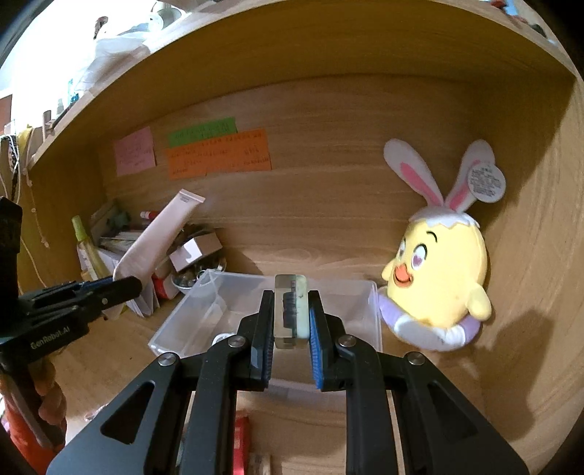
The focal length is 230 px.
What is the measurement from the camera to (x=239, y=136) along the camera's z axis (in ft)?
1.043

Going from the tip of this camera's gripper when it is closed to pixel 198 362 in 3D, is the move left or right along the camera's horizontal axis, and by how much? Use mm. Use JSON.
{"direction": "left", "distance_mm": 34}

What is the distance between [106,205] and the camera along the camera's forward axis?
409 mm

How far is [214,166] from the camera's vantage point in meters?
0.353

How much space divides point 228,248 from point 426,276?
342mm

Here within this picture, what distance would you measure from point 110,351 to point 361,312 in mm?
438

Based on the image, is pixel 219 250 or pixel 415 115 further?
pixel 219 250

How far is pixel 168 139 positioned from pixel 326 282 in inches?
14.59

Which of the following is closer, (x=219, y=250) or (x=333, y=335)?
(x=333, y=335)

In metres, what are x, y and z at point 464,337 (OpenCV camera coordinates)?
(0.193, 0.103, 0.173)

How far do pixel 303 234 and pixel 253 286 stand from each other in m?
0.118

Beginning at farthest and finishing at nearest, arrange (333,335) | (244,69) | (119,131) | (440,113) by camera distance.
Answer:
(119,131) > (440,113) > (244,69) > (333,335)

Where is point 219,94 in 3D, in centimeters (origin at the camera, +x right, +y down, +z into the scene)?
(-10.2, -22.3, 27.4)

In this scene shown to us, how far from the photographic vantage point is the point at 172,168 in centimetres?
37.2

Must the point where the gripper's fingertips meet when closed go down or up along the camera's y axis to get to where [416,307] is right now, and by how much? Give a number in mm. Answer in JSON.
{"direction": "down", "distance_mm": 36}

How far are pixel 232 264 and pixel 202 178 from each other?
0.584 ft

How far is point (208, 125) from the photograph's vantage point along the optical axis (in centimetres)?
31.7

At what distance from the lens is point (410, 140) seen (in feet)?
0.851

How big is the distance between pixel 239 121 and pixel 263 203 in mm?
141

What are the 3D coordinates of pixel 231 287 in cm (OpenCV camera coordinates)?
(-9.0, 7.1, 34.8)

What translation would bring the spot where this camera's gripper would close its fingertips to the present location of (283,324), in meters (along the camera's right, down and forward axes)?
(-0.003, 0.002, -0.028)

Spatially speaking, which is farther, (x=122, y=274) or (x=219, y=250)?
(x=219, y=250)

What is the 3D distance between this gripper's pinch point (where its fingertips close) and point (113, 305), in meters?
0.137

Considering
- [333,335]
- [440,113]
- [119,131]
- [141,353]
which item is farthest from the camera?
[119,131]

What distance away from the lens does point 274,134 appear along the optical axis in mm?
307

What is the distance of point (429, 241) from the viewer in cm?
21.6

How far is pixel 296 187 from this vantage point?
340 mm
